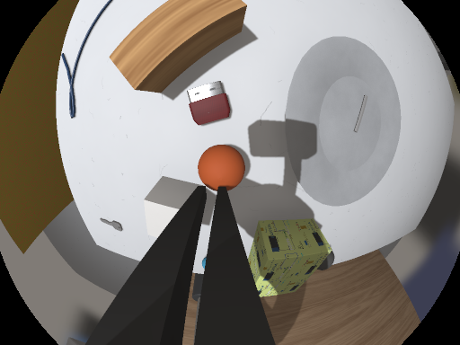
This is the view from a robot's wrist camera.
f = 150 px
**What would it take, sideways and vertically, for the arm to point at the cube at (165, 202)?**
0.040 m to the left, 0.010 m down

**What would it take, sideways and vertically, for the arm to point at point (249, 35)?**
0.030 m to the right, 0.132 m up

**What would it take, sideways and vertically, for the arm to point at the ball at (221, 167)?**
0.007 m to the right, 0.020 m up

**What would it take, sideways and vertically, for the arm to point at the plug at (208, 102)?**
0.004 m to the left, 0.065 m up

**What would it take, sideways and vertically, for the arm to point at the key at (113, 223)?**
0.171 m to the left, 0.087 m down

**What would it take, sideways and vertically, for the arm to point at the driver bit at (360, 113)?**
0.160 m to the right, 0.072 m up

**Does reaching the box at (286, 254) mean moving the hand left or right?**
Right

**Which lies nearer to the arm's fingertips, the block at (175, 39) or the plate at (333, 117)?**
The block

